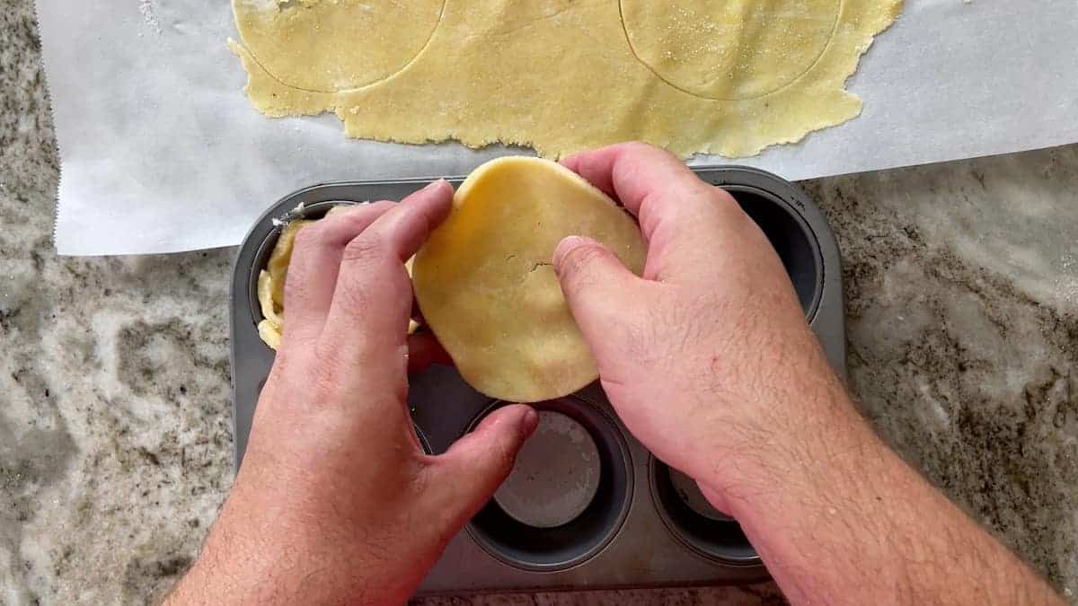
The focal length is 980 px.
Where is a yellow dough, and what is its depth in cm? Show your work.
Pixel: (516, 276)
Opposite edges: (492, 397), (538, 160)
Span in the image = √((538 − 492)² + (397 − 160)²) = 241 px
Physical span ≈ 9.4 cm
Distance = focal length × physical span / span in the image = 980 × 9.4 / 241 = 38.2 cm
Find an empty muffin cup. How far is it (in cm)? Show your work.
Pixel: (559, 489)
Opposite edges: (513, 565), (605, 414)
Span in the image = √((605 − 513)² + (565 − 414)²) = 177 px
Physical span ≈ 7.7 cm
Distance = focal length × physical span / span in the image = 980 × 7.7 / 177 = 42.6 cm
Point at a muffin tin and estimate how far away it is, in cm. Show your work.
Pixel: (627, 473)
Opposite edges: (235, 391), (843, 374)
Span in the image = √((843 − 235)² + (391 − 374)²) = 608 px
Physical span ≈ 25.5 cm
Distance = focal length × physical span / span in the image = 980 × 25.5 / 608 = 41.1 cm
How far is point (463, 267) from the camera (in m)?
0.383
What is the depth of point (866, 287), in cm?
44.7
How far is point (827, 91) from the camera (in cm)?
45.9
